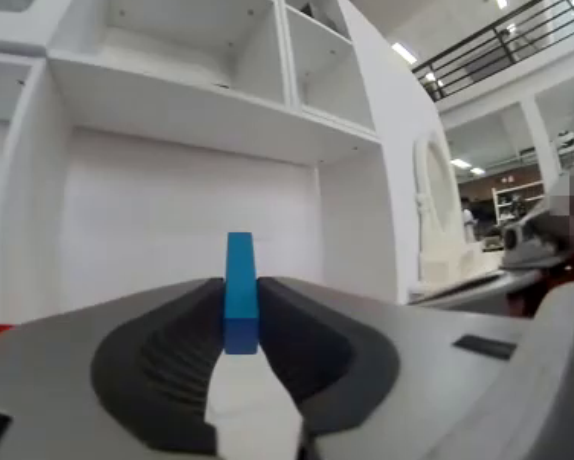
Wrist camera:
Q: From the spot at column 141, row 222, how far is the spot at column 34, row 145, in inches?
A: About 10.1 inches.
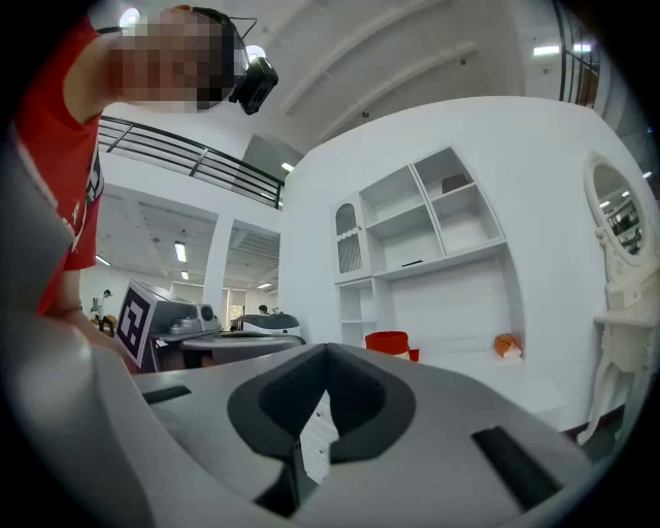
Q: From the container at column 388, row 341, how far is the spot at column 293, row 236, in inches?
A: About 70.3 inches.
